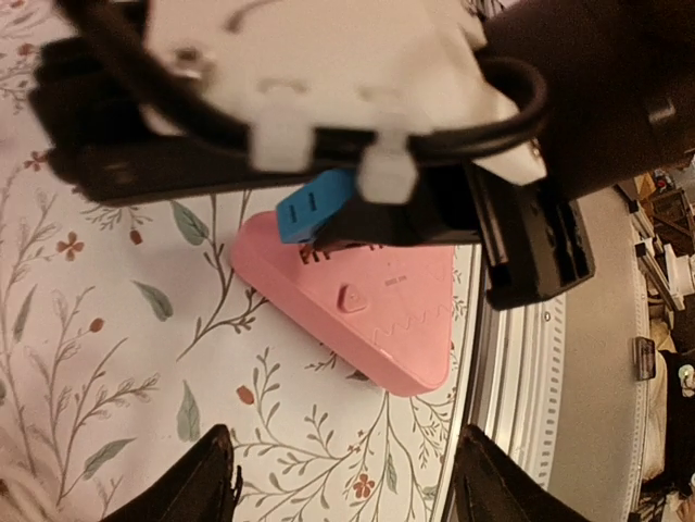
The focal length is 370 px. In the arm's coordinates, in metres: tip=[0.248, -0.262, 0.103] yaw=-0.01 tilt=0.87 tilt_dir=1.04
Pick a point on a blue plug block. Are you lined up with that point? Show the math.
Blue plug block: pixel (310, 207)
Where the gripper would land if lowered vertically: (242, 404)
Gap right in the image: about 0.000 m
Gap up in the image: about 0.081 m
Image right, in the arm's axes = (cos(yaw), sin(yaw)) = (cos(-0.01), sin(-0.01)) = (1.000, -0.010)
Image up, in the arm's axes = (-sin(yaw), cos(yaw)) = (0.010, 1.000)
Move = gap right * image right + gap up * image up = 0.000 * (1.000, -0.010) + 0.081 * (0.010, 1.000) = (0.001, 0.081) m
New position = tip + move = (0.248, -0.262) + (0.001, 0.081) = (0.249, -0.181) m
Distance to move = sqrt(0.001^2 + 0.081^2) = 0.081 m
Lined up (within 0.02 m)? 0.081 >= 0.02, so no
